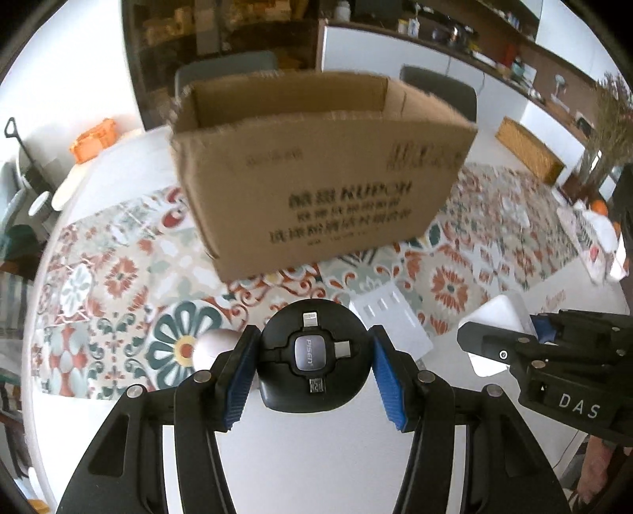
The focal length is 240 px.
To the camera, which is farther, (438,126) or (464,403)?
(438,126)

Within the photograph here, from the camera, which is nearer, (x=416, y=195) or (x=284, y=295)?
(x=416, y=195)

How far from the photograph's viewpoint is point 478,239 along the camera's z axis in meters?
0.28

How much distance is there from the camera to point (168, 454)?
13.2 cm

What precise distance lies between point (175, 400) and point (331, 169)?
14.8cm

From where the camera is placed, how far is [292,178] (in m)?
0.14

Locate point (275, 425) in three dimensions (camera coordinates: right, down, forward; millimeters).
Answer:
(-30, 122, 161)

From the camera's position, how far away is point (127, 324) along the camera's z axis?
0.19m

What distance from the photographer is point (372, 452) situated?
0.494ft

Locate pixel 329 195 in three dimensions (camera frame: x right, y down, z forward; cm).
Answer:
(1.1, -5.2, 16.6)

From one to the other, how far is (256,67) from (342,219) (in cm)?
81.6

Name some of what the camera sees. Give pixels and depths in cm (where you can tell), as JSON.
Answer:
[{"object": "round black Pisen cable adapter", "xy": [315, 356]}, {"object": "white flat charger", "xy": [392, 320], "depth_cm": 19.7}, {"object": "patterned tablecloth", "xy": [495, 237], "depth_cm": 29.0}, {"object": "orange container", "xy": [93, 138]}, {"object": "open cardboard box", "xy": [317, 174], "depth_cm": 14.7}]

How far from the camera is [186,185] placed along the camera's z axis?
0.398 feet

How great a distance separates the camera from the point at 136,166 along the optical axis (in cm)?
33.9

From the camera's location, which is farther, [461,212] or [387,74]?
[387,74]

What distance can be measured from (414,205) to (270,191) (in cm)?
13.6

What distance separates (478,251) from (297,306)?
28.4cm

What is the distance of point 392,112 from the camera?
242mm
